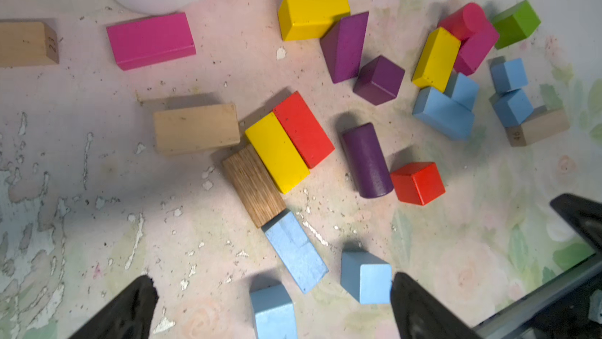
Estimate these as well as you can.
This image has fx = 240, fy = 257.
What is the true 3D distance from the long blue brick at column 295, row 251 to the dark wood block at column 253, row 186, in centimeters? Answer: Around 6.1cm.
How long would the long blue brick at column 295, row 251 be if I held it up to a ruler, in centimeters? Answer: It measures roughly 6.3cm.
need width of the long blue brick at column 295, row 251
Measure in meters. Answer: My estimate is 0.028m.
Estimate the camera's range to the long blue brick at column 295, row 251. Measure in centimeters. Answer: The long blue brick at column 295, row 251 sits about 19.9cm away.
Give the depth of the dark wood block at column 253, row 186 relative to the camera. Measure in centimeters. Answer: I'd estimate 19.4cm.
